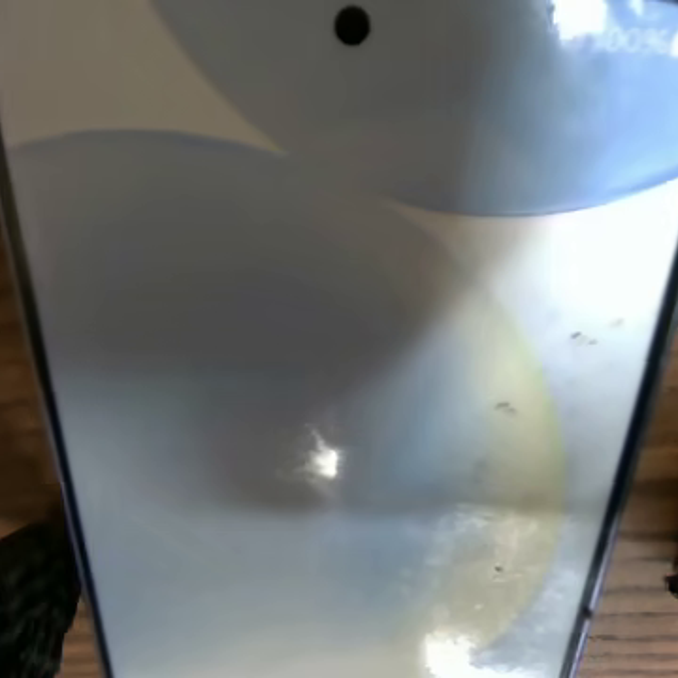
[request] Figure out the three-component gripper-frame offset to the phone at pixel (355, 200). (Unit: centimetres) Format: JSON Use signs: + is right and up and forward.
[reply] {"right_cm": 0.0, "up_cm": 5.6, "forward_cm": -0.4}
